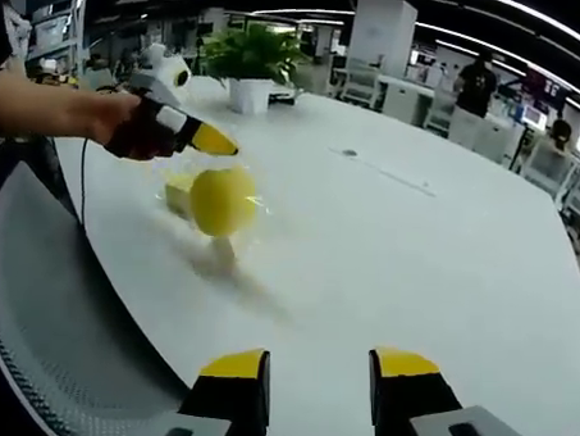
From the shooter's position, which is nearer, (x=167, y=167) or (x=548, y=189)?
(x=167, y=167)

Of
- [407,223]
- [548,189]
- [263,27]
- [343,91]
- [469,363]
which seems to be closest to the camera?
[469,363]

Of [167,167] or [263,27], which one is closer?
[167,167]

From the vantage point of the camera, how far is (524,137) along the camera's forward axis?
8.005 feet

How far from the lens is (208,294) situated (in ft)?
0.973

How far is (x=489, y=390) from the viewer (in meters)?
0.193

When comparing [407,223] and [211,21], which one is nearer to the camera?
[407,223]

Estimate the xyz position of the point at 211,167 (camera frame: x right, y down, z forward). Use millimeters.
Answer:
(-166, -107, 549)

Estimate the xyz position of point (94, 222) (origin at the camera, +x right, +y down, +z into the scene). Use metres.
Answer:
(-0.342, 0.002, 0.380)

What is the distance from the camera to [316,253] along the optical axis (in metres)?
0.365

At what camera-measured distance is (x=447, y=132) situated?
2570 mm

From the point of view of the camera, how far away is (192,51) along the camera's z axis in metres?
4.909

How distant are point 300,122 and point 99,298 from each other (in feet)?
2.522

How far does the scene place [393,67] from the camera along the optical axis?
463.0 centimetres

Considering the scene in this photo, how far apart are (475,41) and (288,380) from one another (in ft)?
21.931

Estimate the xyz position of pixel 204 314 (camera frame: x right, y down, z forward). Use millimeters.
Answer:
(-96, 104, 273)

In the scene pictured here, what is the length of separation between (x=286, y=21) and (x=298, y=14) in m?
0.321

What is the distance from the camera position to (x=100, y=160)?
57.0 centimetres

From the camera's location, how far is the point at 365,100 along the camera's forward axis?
3.122m

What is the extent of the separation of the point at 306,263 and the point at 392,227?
0.174m

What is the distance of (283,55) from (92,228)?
0.738 metres

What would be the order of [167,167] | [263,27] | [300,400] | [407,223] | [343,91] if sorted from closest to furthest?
[300,400] < [407,223] < [167,167] < [263,27] < [343,91]

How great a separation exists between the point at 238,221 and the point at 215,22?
6425 millimetres
